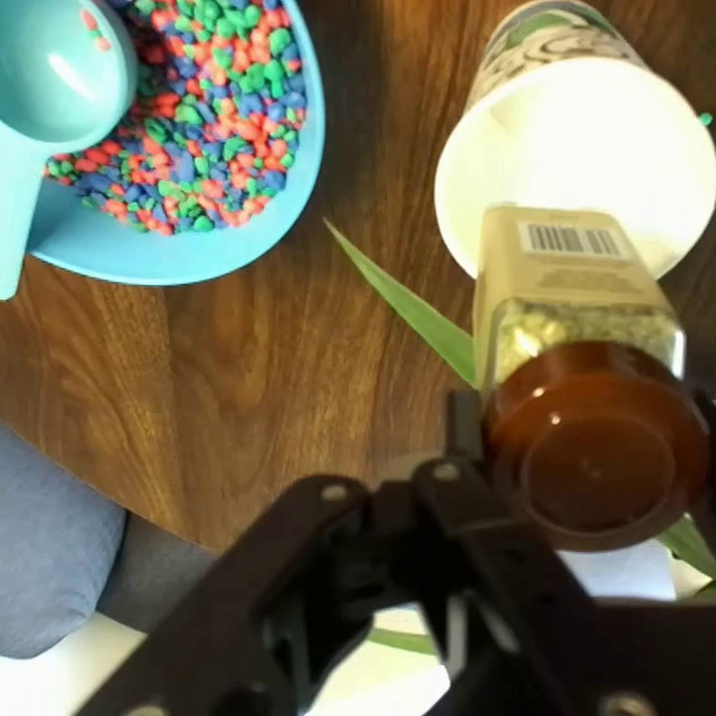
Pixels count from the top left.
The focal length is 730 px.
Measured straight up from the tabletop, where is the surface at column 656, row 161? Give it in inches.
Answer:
5.0 inches.
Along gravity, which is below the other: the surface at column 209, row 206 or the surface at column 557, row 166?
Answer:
The surface at column 209, row 206.
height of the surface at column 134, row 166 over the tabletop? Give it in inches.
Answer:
1.7 inches.
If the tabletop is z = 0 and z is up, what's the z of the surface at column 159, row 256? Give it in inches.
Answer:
2.2 inches.
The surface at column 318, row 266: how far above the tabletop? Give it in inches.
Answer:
0.0 inches.
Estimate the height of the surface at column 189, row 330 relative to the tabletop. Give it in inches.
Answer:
0.0 inches.
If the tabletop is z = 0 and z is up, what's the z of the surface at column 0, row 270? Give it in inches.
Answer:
2.9 inches.
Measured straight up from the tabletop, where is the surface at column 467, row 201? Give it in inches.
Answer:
5.0 inches.
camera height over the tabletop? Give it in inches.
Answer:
12.9 inches.
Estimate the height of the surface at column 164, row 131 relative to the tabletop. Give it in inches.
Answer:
1.9 inches.
